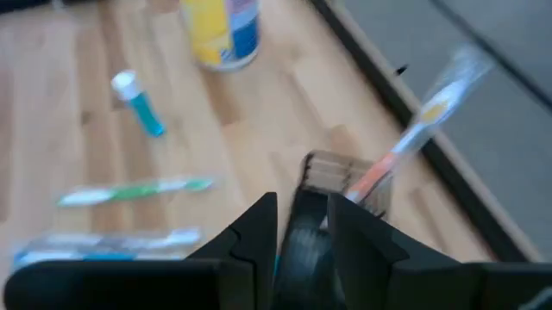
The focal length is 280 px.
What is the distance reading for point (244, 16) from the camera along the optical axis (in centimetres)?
36.3

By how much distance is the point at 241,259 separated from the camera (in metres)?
0.059

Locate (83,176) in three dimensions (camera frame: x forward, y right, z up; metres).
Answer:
(0.347, -0.240, -0.025)

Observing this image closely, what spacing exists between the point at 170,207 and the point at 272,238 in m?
0.273

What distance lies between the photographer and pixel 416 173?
347 millimetres

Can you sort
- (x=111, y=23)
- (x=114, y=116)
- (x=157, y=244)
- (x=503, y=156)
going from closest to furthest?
(x=157, y=244) < (x=114, y=116) < (x=111, y=23) < (x=503, y=156)

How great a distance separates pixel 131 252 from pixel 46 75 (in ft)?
1.071

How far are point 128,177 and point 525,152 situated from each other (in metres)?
1.657

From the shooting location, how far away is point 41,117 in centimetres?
38.9

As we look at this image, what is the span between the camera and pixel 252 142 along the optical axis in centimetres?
36.9

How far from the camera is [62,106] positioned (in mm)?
398

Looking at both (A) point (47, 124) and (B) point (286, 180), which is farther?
(A) point (47, 124)

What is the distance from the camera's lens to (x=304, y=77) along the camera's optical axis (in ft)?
1.378

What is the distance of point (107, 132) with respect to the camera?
377mm

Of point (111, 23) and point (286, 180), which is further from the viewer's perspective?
point (111, 23)

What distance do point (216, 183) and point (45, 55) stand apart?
0.370 metres

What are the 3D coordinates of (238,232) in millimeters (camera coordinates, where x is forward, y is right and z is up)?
(72, -10, -20)
